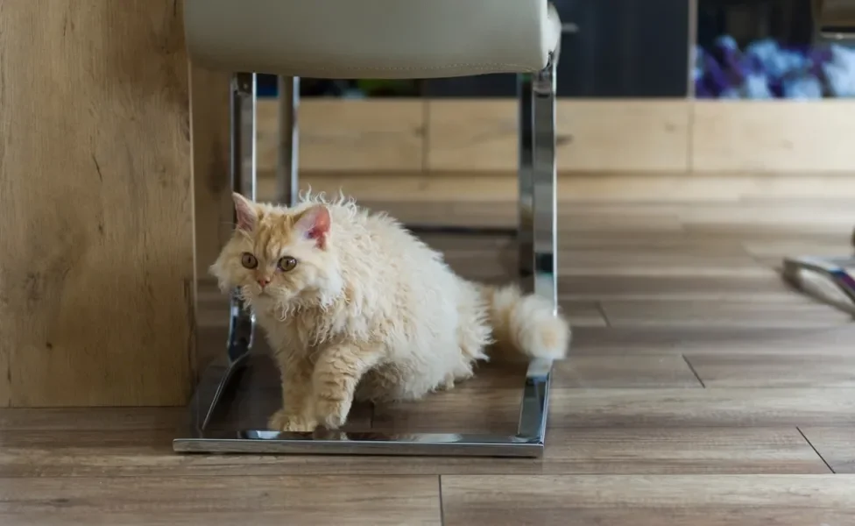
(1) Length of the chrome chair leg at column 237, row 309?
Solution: 43 cm
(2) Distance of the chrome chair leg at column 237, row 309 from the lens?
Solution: 178 cm
